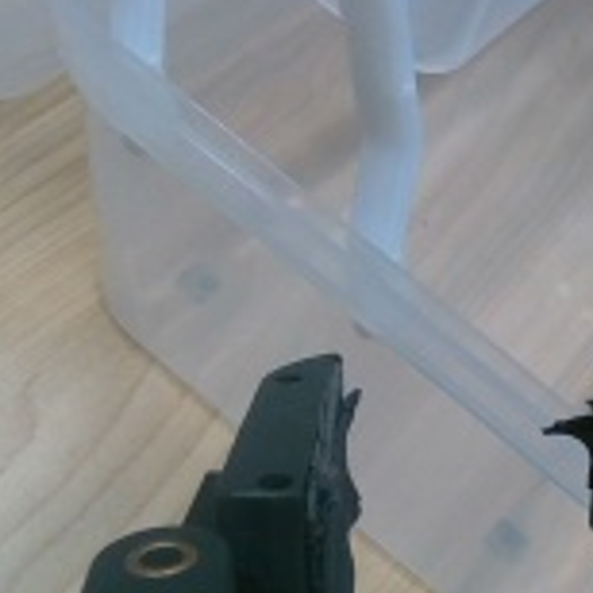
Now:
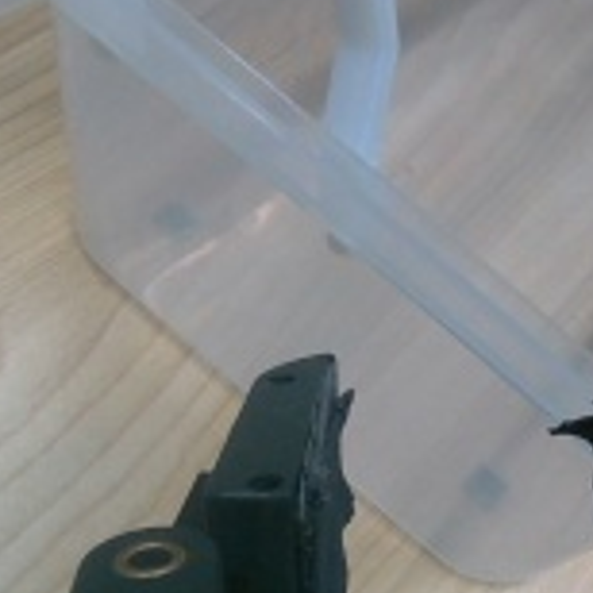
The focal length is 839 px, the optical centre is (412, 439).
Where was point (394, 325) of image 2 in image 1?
[418, 400]
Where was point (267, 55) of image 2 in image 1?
[284, 112]
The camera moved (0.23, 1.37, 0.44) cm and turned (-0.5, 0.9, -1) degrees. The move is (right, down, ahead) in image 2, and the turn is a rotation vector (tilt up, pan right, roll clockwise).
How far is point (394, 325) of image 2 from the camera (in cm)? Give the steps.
In image 1: (418, 400)
Lens distortion: small
Corrected for the turn = (418, 400) rotated by (0.5, -0.9, 1) degrees = (406, 393)
Disparity in y = 393 - 325 = 68 px
Pixels from centre = 393 - 439 = -46 px
Depth = (focal length * move down - pixels from centre * move ahead) / disparity = (839 * 1.37 - (-46) * 0.44) / 68 = (1149.43 - (-20.24)) / 68 = 1169.67 / 68 = 17.2 cm
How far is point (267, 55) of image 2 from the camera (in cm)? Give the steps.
In image 1: (284, 112)
Lens distortion: small
Corrected for the turn = (284, 112) rotated by (0.5, -0.9, 1) degrees = (276, 100)
Disparity in y = 100 - 55 = 45 px
Pixels from centre = 100 - 439 = -339 px
Depth = (focal length * move down - pixels from centre * move ahead) / disparity = (839 * 1.37 - (-339) * 0.44) / 45 = (1149.43 - (-149.16)) / 45 = 1298.59 / 45 = 28.9 cm
